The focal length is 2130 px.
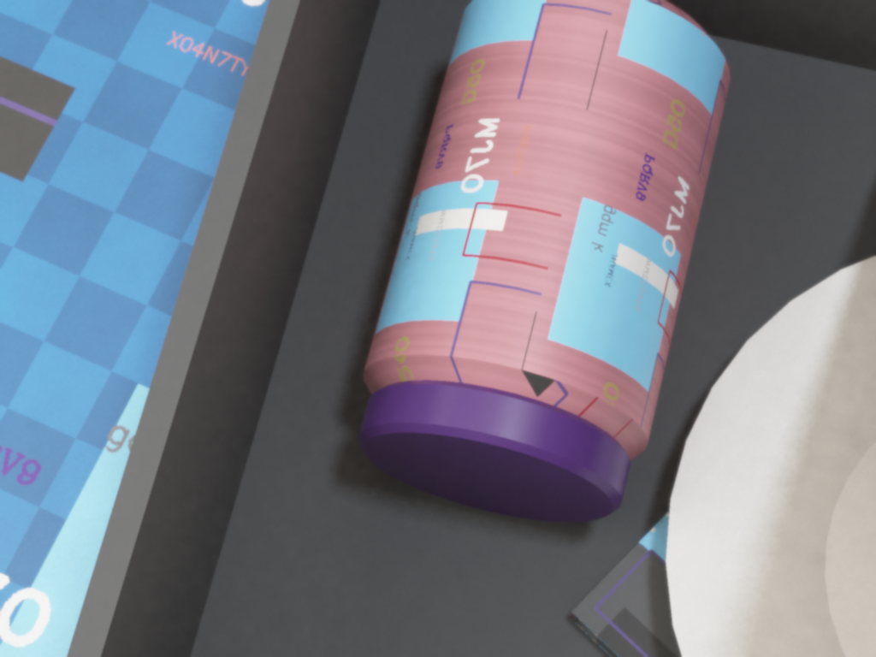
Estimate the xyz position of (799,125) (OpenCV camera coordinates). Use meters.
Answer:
(0.112, -0.063, 0.661)

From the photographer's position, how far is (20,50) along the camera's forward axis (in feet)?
2.220

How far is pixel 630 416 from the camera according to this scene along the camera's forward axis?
56.6 cm

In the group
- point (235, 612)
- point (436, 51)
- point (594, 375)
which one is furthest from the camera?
point (436, 51)

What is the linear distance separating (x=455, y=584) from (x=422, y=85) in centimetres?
15.9

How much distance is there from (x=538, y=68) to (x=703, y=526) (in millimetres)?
134

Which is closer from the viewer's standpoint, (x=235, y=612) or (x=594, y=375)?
(x=594, y=375)

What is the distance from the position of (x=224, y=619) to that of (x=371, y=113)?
165mm

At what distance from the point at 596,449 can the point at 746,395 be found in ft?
0.222

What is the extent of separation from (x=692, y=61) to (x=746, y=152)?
0.239ft

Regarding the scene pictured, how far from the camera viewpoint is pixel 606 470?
1.847 feet

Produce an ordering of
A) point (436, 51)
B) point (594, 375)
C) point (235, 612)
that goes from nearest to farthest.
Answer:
point (594, 375) < point (235, 612) < point (436, 51)

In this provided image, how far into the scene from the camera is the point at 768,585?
0.586 meters

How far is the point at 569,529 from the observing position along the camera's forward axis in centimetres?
62.0

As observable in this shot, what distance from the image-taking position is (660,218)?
0.579 metres

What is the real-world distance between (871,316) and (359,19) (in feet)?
0.580

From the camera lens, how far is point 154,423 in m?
0.510

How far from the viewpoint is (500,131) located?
1.896 feet

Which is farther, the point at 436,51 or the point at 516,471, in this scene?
the point at 436,51

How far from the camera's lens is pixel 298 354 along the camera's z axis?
0.639 meters

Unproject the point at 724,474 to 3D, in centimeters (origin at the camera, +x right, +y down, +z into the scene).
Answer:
(8.0, 4.1, 59.8)

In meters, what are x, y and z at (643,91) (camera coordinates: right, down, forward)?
(0.056, -0.065, 0.581)

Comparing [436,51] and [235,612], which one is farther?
[436,51]
